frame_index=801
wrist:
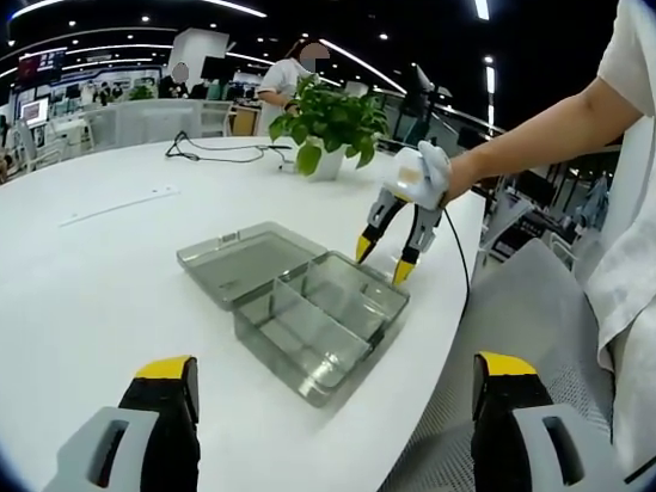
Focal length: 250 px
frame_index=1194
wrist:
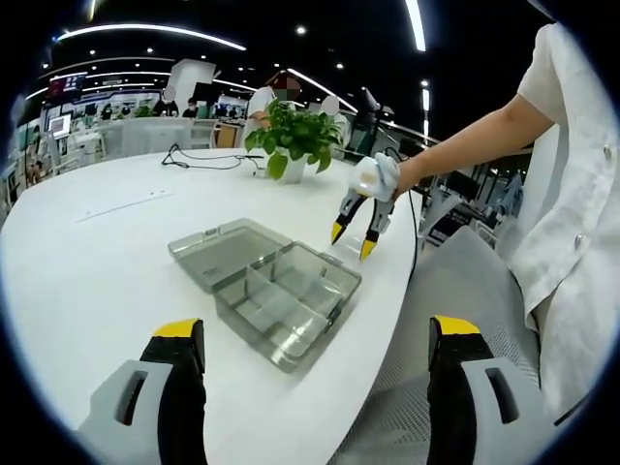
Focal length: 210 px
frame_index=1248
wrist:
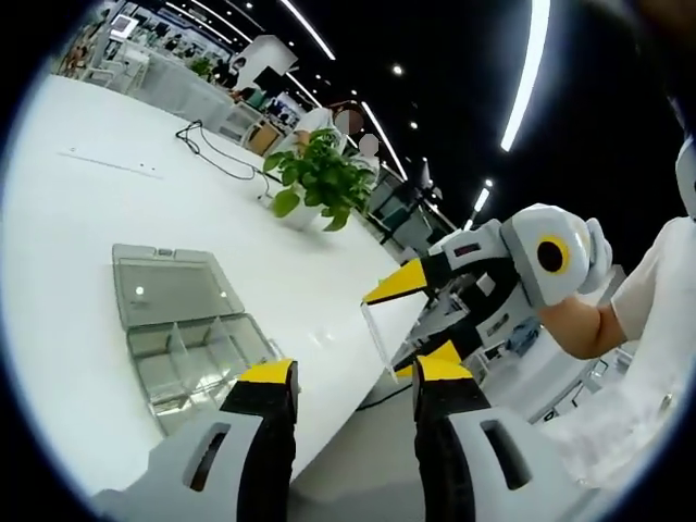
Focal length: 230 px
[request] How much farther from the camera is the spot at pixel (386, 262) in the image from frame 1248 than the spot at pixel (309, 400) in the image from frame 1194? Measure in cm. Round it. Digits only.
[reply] 135
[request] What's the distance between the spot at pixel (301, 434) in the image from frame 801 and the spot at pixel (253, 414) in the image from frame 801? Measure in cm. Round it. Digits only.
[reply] 4
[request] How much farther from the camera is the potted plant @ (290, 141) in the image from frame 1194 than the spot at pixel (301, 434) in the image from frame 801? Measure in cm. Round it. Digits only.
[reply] 47
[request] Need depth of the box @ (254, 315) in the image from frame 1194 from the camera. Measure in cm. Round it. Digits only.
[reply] 22
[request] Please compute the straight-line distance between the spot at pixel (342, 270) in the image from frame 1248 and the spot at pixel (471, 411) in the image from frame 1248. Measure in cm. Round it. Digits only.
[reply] 71
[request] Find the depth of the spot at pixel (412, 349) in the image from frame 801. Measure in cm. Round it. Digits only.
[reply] 26
